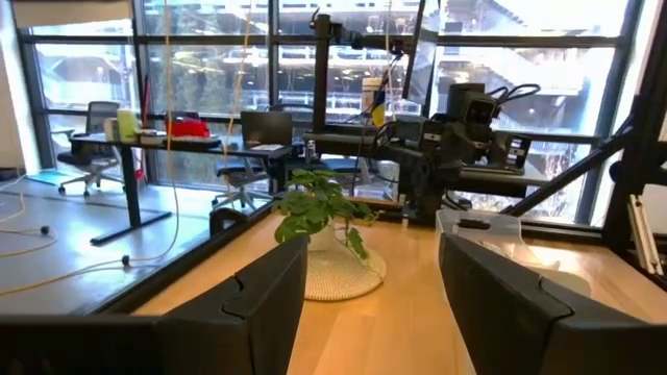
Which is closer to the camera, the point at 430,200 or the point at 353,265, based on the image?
the point at 353,265

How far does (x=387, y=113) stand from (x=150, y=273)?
117.1cm

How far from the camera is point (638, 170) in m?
0.62

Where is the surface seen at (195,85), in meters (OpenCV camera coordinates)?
(-1.393, -1.038, 3.313)

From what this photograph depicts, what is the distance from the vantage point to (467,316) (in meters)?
0.09

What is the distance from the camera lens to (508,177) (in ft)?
3.21

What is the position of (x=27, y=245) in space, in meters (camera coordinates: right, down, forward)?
(-2.242, 0.394, 2.423)

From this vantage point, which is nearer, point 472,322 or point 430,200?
point 472,322

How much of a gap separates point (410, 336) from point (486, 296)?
0.35 m

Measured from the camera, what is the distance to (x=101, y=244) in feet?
8.24

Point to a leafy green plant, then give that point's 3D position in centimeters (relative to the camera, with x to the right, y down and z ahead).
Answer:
(318, 209), at (-2.8, 2.9, 51.6)

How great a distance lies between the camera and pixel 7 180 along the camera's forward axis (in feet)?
11.98

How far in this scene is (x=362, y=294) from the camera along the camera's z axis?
46.7 centimetres

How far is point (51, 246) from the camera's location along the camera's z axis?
242.7 cm

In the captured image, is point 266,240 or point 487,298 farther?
point 266,240

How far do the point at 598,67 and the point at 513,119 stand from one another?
70.6 cm

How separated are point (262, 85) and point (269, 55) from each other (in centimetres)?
28.3

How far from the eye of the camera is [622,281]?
1.784 ft
